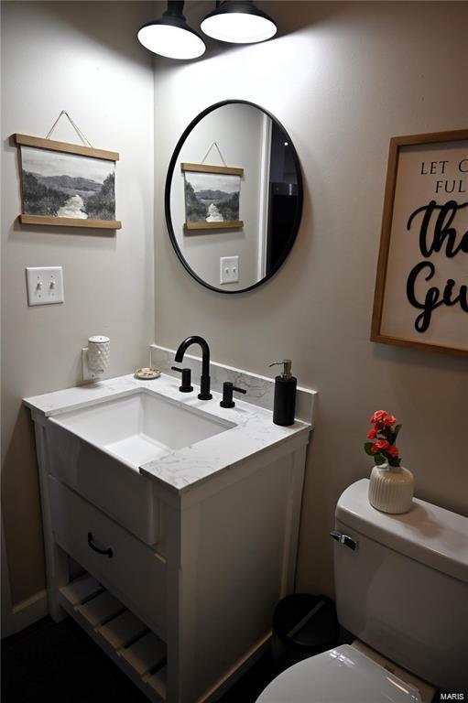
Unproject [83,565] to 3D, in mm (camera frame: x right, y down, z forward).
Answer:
(-500, 712, 1545)

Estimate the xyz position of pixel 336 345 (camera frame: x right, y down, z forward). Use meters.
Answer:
(0.31, -0.02, 1.40)

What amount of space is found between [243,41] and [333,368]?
102 centimetres

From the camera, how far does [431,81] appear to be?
1.13 metres

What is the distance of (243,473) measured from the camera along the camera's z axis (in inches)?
50.7

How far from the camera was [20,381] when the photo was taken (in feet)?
5.10

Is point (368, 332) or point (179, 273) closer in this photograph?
point (368, 332)

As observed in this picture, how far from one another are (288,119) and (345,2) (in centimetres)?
31

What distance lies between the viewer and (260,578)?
1510mm

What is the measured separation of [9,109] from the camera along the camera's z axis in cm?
138

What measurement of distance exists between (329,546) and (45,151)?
5.17ft

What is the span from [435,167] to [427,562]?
94cm

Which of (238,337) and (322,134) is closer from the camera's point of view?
(322,134)

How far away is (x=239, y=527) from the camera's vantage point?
136 centimetres

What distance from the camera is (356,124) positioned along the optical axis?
50.0 inches

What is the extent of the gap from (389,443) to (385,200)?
0.63 metres

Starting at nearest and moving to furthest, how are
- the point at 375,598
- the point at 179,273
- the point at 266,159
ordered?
the point at 375,598 → the point at 266,159 → the point at 179,273

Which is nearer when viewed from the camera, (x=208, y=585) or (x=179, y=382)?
(x=208, y=585)

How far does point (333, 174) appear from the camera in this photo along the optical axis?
1333 mm

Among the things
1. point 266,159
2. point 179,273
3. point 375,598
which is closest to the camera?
point 375,598

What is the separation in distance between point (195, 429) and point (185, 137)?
3.41 feet

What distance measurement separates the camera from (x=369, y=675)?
113 cm

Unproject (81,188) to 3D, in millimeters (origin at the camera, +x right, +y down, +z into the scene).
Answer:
(-521, -557, 1579)
